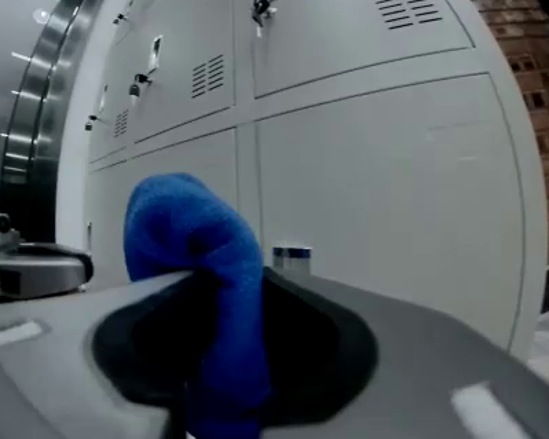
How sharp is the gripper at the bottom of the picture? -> It is blurry, while the lockers behind it look somewhat sharper.
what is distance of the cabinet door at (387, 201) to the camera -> 19 cm.
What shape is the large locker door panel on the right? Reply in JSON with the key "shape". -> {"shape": "rectangular"}
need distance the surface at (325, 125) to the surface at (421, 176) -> 10 cm.
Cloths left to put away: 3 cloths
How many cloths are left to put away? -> 3 cloths
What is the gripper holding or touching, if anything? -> The gripper appears to be holding a blue piece of cloth.
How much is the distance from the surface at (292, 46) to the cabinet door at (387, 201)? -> 21 cm.
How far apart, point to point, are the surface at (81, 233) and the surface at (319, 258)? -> 67 cm.
